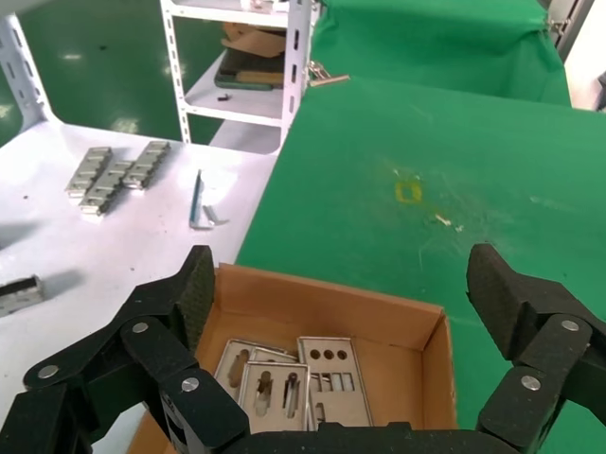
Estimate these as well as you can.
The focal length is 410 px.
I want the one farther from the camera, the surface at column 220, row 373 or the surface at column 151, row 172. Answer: the surface at column 151, row 172
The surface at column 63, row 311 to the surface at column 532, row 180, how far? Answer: 23.0 inches
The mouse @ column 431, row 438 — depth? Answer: I can't find the mouse in this picture.
